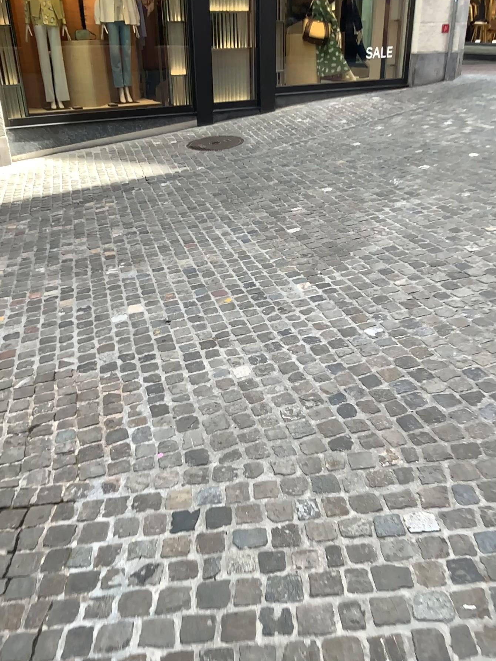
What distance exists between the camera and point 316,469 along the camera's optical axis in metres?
2.14

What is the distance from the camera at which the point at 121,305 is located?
3.65m

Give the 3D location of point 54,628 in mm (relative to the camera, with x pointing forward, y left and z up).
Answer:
(1668, 542, -835)

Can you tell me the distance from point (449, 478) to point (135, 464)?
45.4 inches

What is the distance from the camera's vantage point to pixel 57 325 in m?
3.51

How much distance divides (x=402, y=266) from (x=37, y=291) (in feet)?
7.89

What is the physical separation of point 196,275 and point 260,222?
105cm

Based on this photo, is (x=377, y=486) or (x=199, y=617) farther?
(x=377, y=486)

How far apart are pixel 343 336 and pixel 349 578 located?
1.47 m

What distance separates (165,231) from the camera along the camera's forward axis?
4.88 meters

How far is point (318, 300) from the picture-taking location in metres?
3.39

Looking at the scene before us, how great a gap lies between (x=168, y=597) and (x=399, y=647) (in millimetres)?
649

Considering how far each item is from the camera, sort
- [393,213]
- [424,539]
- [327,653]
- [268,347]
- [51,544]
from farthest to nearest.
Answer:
[393,213], [268,347], [51,544], [424,539], [327,653]

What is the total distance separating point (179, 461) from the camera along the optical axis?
89.5 inches

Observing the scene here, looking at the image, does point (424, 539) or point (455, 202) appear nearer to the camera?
point (424, 539)

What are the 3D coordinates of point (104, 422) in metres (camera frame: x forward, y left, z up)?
(2.55, 0.62, -0.40)

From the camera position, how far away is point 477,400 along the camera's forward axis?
2.39 m

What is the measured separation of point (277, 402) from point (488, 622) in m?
1.20

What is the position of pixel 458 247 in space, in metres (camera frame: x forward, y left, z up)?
(3.84, -1.36, 0.54)

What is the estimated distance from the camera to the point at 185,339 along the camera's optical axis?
3.15 meters

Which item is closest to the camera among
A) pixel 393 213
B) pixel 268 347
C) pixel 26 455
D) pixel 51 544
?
pixel 51 544

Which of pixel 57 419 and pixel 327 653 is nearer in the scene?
pixel 327 653

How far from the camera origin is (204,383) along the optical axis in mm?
2732
